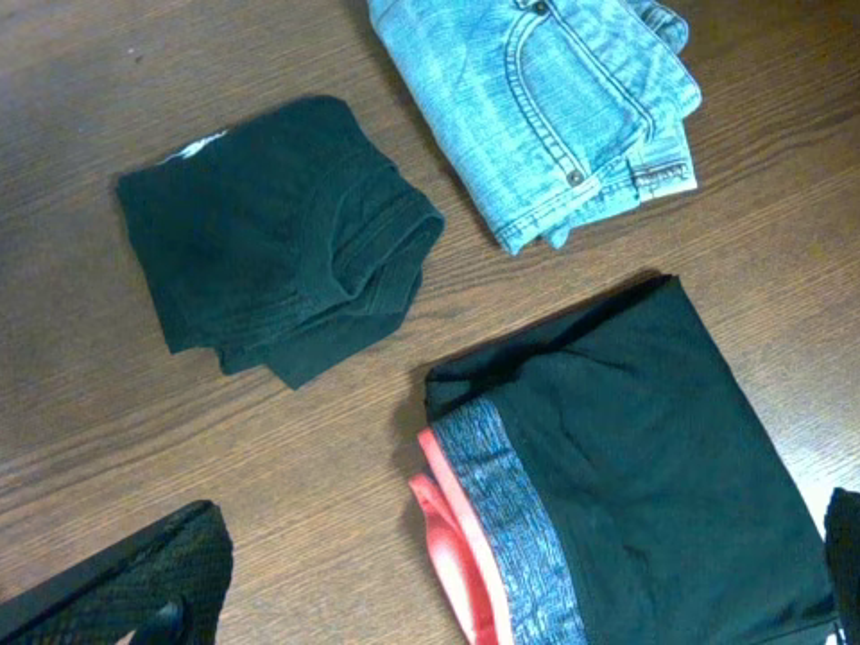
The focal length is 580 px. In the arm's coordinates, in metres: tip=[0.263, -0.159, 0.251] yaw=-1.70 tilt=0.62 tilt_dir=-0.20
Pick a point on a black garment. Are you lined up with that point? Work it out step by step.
Black garment: at (283, 230)
Where the gripper would land if lowered vertically: (483, 466)
Gap right in the picture ≈ -0.116 m
Gap up in the picture ≈ 0.132 m
Picture right, in the arm's axes = (cos(yaw), sin(yaw)) = (cos(-1.70), sin(-1.70)) = (-0.129, -0.992)
Picture up, in the arm's axes = (-sin(yaw), cos(yaw)) = (0.992, -0.129)
Move = gap right × picture right + gap up × picture up = -0.116 × (-0.129, -0.992) + 0.132 × (0.992, -0.129) = (0.146, 0.098) m
Target = tip + move = (0.263, -0.159) + (0.146, 0.098) = (0.409, -0.061) m
Distance to move = √(0.146² + 0.098²) = 0.176 m
Lined up (within 0.02 m)? 0.176 ≥ 0.02, so no
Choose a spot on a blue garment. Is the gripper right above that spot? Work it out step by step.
Blue garment: at (554, 88)
Where the gripper would land if lowered vertically: (483, 466)
Gap right in the picture ≈ 0.041 m
Gap up in the picture ≈ 0.221 m
Picture right, in the arm's axes = (cos(yaw), sin(yaw)) = (cos(-1.70), sin(-1.70)) = (-0.129, -0.992)
Picture up, in the arm's axes = (-sin(yaw), cos(yaw)) = (0.992, -0.129)
Move = gap right × picture right + gap up × picture up = 0.041 × (-0.129, -0.992) + 0.221 × (0.992, -0.129) = (0.214, -0.069) m
Target = tip + move = (0.263, -0.159) + (0.214, -0.069) = (0.477, -0.228) m
Distance to move = √(0.214² + (-0.069)²) = 0.225 m
Lined up (within 0.02 m)? 0.225 ≥ 0.02, so no
